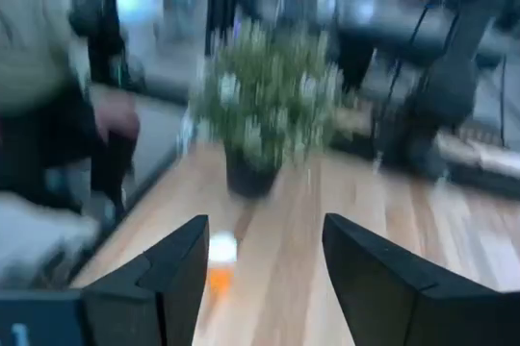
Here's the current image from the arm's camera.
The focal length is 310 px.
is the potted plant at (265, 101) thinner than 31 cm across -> Yes.
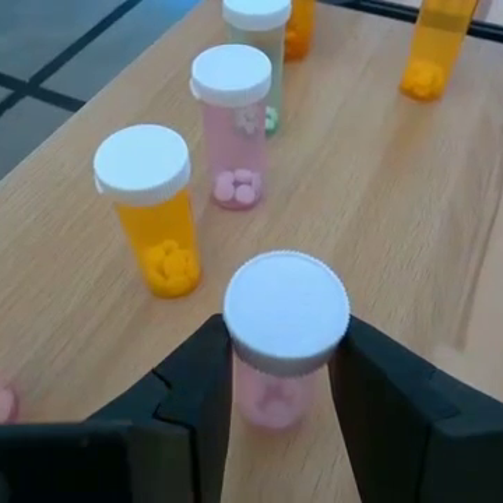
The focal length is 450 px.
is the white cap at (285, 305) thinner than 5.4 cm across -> Yes.
